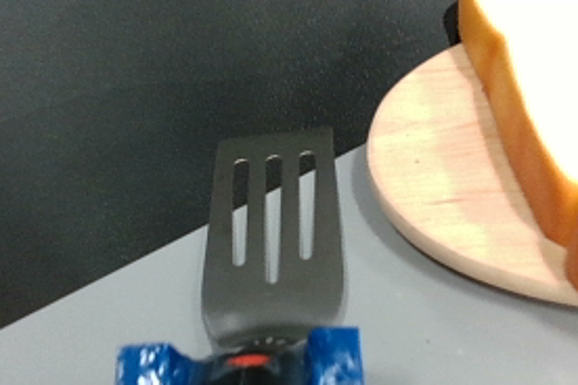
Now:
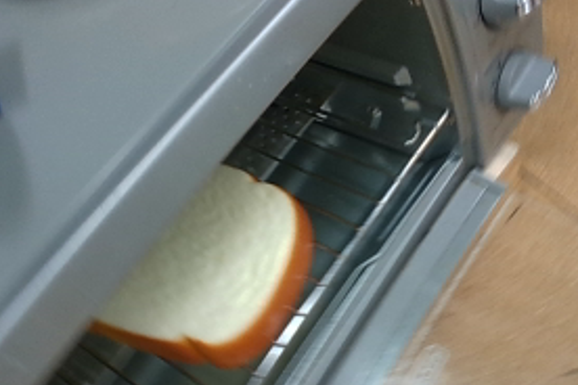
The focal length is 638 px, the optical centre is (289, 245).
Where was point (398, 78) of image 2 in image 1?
out of view
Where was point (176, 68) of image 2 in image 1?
out of view
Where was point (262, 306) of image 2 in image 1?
out of view
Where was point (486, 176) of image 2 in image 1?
out of view
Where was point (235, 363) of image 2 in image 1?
out of view
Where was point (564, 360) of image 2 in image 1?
out of view
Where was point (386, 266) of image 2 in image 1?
out of view
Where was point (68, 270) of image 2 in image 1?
out of view
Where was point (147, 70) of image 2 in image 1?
out of view
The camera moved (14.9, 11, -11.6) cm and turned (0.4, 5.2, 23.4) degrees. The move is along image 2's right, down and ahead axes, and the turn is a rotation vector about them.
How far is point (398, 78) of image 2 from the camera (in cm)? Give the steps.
Same point in image 1: out of view, so can't triangulate
Depth ≈ 36.2 cm
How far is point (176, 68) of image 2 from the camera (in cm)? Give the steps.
Same point in image 1: out of view, so can't triangulate
Depth ≈ 24.8 cm
